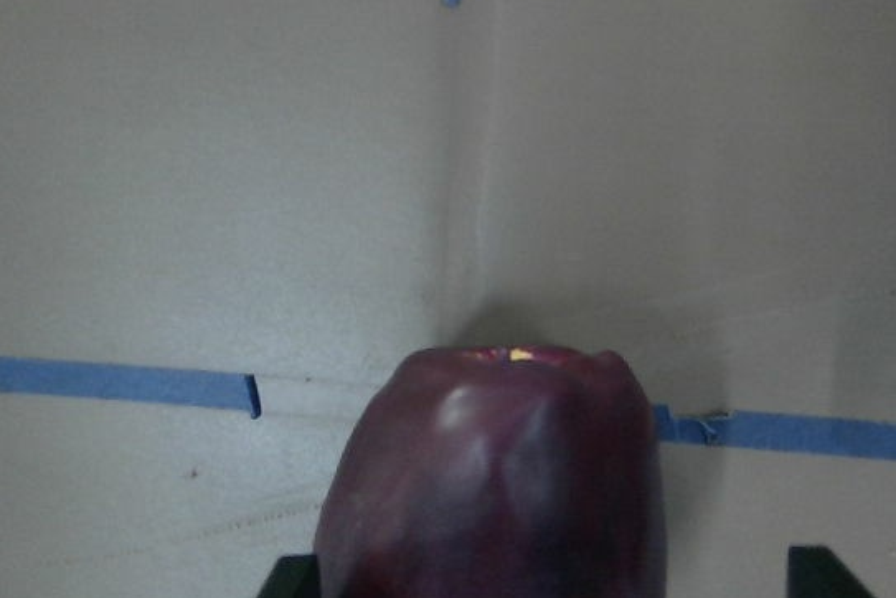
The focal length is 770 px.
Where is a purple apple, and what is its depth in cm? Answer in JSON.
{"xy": [490, 534], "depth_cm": 14.2}
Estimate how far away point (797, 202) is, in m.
0.183
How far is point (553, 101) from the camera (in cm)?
18.3
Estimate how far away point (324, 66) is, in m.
0.186
